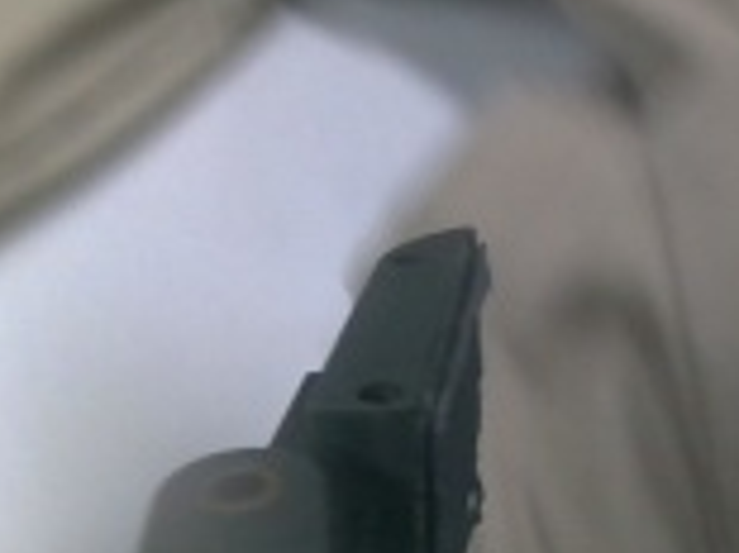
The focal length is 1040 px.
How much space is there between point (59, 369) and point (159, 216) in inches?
1.31

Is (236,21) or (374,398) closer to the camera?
(374,398)

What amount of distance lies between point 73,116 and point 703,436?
0.140 metres

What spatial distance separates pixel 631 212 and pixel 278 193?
0.070 metres

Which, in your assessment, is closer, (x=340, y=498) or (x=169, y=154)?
(x=340, y=498)

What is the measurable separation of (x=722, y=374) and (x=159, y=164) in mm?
118

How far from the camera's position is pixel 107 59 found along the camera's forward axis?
0.731 feet

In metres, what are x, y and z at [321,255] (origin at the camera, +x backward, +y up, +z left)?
(-0.191, 0.004, 0.008)

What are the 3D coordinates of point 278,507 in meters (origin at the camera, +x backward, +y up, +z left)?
(-0.067, -0.014, 0.005)

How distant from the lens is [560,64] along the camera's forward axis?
0.207m

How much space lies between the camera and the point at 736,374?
0.462ft

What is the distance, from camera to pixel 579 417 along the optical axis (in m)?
0.146

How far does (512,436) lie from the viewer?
0.488ft

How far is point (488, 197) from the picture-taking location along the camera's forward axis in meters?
0.178

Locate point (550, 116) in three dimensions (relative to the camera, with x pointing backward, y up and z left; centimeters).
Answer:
(-18.3, 2.9, -3.3)

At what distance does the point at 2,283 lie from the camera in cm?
20.0

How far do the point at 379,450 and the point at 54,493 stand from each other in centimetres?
11.7

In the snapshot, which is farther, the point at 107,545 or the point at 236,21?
the point at 236,21

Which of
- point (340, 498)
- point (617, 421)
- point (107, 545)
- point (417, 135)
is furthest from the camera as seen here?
point (417, 135)

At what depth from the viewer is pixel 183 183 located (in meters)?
0.206

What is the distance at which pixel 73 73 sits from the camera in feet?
0.731

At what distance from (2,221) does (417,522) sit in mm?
156

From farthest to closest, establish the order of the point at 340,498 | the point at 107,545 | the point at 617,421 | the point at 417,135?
the point at 417,135
the point at 107,545
the point at 617,421
the point at 340,498
